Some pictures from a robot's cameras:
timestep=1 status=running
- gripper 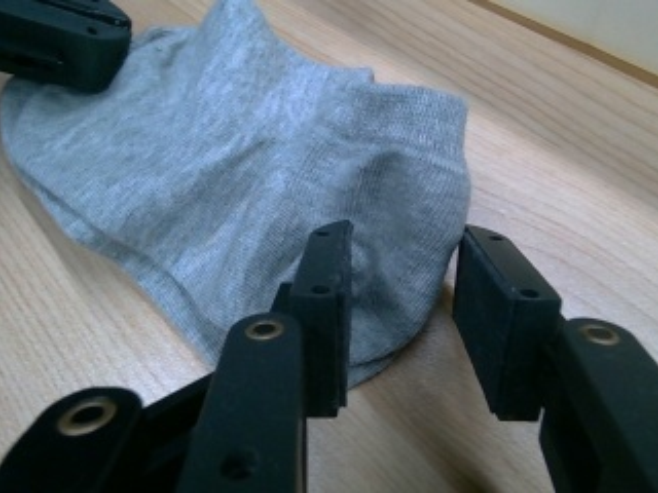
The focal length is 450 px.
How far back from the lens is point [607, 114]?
12.9 centimetres
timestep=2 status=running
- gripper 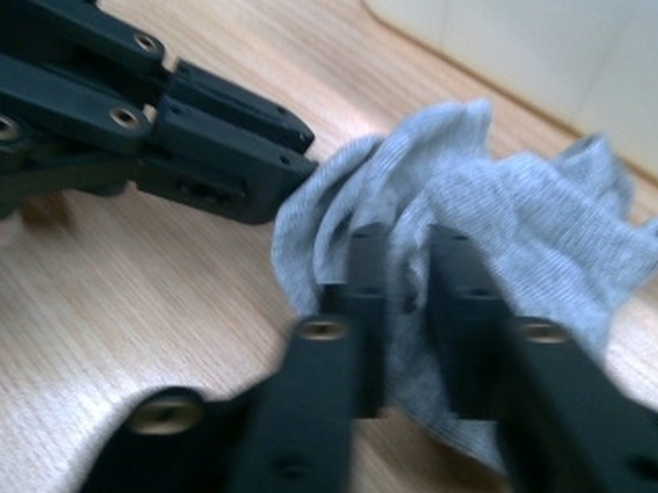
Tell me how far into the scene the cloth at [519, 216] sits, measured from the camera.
10.1 centimetres
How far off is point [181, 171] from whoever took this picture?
10.8 centimetres
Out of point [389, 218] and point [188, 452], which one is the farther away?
Point [389, 218]
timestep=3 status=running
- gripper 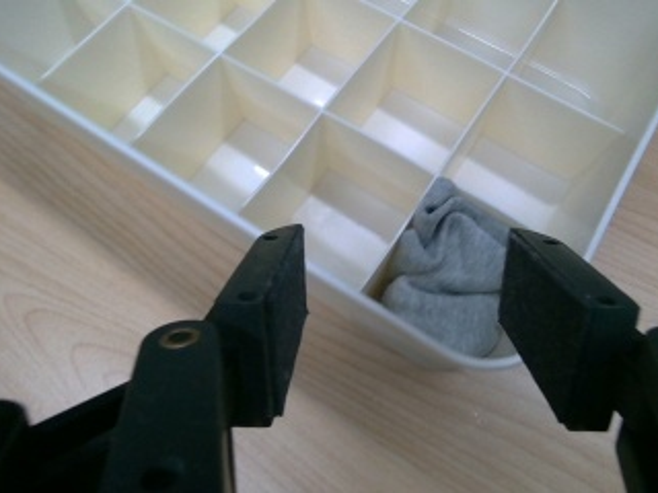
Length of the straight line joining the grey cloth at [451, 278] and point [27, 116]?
24.9 centimetres
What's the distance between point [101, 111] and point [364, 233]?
15.3 centimetres
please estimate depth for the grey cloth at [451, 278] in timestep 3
17.6 centimetres
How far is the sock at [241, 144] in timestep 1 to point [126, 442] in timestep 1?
8.5 centimetres
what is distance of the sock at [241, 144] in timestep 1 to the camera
12.3 centimetres
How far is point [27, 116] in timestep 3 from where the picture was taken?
26.3 centimetres
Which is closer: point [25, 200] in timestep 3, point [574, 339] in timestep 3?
Point [574, 339] in timestep 3
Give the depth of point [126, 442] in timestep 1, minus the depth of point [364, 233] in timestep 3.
-16.9 centimetres
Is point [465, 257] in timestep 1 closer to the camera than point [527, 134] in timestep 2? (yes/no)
Yes
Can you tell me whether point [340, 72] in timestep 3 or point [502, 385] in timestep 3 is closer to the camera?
Point [502, 385] in timestep 3
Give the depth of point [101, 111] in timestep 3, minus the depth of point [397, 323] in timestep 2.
14.9 centimetres
